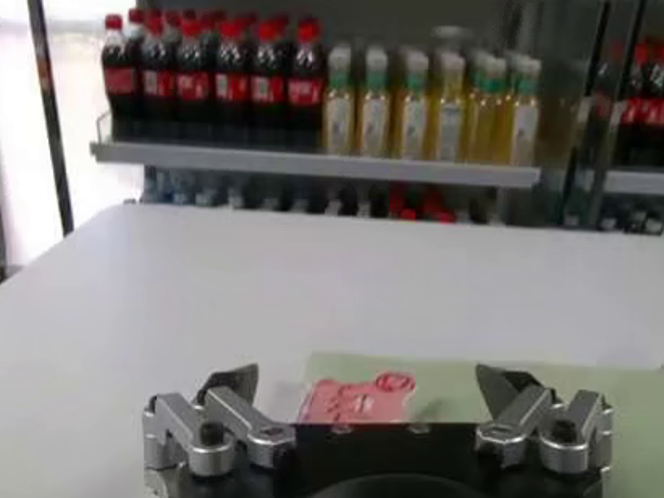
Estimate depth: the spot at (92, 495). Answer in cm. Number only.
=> 22.9
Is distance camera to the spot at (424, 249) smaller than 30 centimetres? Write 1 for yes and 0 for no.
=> 0
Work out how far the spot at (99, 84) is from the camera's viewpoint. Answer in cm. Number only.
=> 165.0
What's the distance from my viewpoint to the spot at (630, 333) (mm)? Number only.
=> 372
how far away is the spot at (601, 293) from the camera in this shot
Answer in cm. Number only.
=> 42.5
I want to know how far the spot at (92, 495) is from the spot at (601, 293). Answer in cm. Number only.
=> 38.1
